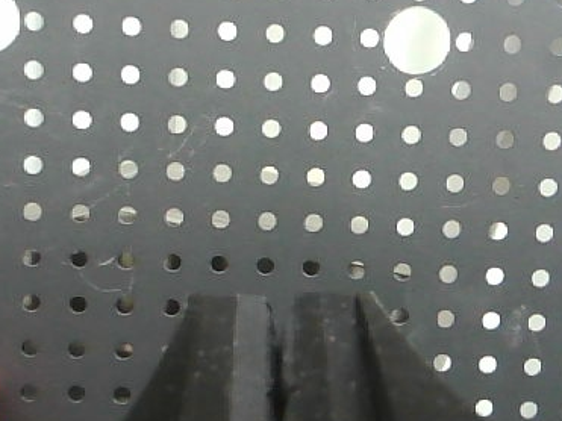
The point at (517, 96) lies at roughly 10 inches from the camera.
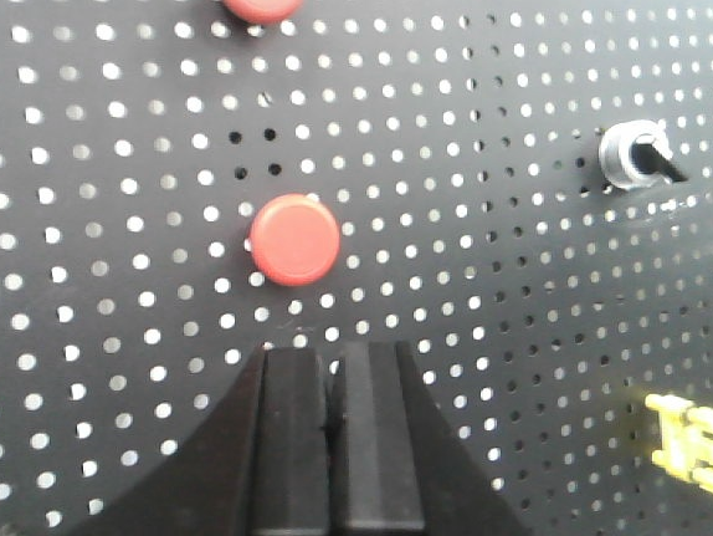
The point at (263, 240) lies at roughly 10 inches from the camera.
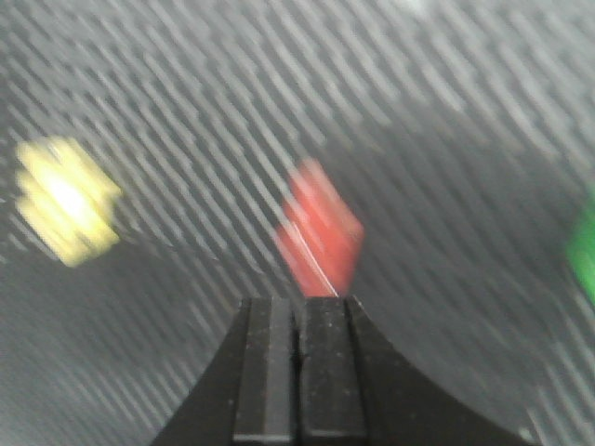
The point at (203, 276) lies at roughly 12 inches from the camera.
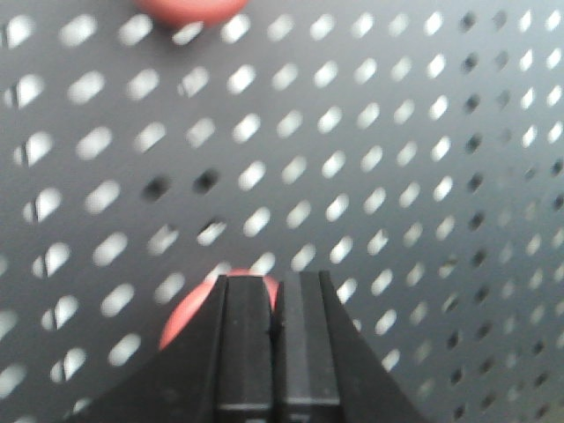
The point at (141, 148) lies at roughly 5 inches from the camera.
